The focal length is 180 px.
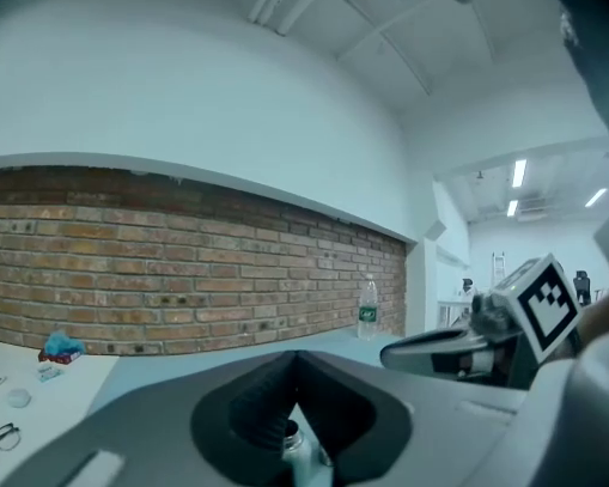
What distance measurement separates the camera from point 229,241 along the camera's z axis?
26.57 inches

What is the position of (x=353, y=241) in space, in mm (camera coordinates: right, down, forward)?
(315, -19, 1140)

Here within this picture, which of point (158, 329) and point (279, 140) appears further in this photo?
point (279, 140)

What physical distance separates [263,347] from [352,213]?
79.2 cm

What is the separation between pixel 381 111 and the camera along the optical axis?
5.154ft

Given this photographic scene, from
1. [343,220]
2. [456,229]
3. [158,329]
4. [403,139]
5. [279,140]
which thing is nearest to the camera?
[158,329]

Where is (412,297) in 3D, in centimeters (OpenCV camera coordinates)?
(101.0, 47.9, 148.7)

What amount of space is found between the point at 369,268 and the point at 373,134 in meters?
1.074

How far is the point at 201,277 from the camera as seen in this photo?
0.590m

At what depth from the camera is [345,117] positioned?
110.7 centimetres

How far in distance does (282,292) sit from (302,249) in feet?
0.768

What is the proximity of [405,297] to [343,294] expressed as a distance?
898mm

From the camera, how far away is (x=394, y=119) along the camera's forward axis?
1787 millimetres

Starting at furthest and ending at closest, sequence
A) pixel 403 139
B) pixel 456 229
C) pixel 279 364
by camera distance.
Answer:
pixel 456 229
pixel 403 139
pixel 279 364

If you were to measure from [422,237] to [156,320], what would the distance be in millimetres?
1930

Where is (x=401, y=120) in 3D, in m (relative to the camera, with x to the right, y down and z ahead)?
(1.154, -1.506, 1.846)

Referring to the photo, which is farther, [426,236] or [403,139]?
[403,139]

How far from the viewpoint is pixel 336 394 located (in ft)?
0.209

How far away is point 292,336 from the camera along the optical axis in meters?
0.772

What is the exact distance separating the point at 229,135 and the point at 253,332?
78.0 centimetres

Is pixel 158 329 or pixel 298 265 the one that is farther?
pixel 298 265

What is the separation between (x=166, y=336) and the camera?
1.553ft

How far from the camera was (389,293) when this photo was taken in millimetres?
1350
